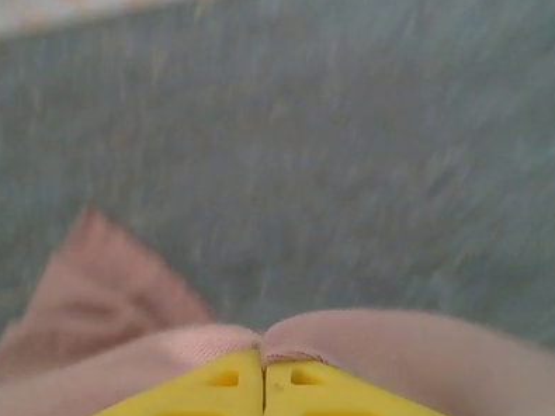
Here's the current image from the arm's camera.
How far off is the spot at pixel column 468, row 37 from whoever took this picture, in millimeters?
Estimated at 409 millimeters.

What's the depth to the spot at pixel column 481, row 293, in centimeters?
The camera is 33.6 centimeters from the spot at pixel column 481, row 293.

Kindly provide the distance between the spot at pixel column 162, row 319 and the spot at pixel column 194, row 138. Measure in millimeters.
About 150 millimeters, straight-line.

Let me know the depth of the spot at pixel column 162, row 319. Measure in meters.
The depth is 0.396 meters.

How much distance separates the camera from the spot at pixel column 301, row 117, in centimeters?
Roughly 42.8 centimeters.

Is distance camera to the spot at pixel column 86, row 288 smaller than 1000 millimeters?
yes

